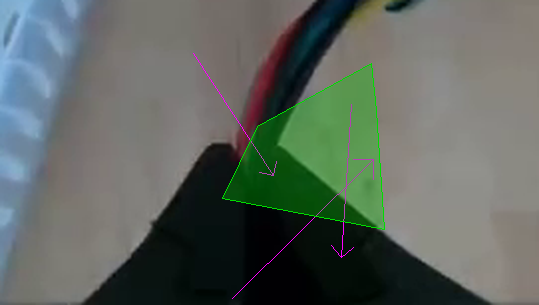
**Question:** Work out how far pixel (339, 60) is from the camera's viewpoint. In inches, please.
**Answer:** 8.8in

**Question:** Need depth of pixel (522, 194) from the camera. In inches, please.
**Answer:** 8.6in

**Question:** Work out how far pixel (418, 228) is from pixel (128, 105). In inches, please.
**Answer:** 4.0in

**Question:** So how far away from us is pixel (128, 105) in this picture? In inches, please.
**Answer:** 8.6in

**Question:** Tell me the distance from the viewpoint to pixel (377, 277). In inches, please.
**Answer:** 2.7in

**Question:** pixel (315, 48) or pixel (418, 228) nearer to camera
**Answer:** Pixel (315, 48)

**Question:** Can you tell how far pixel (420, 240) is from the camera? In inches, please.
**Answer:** 8.4in

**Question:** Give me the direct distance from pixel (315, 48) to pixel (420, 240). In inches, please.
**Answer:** 5.0in

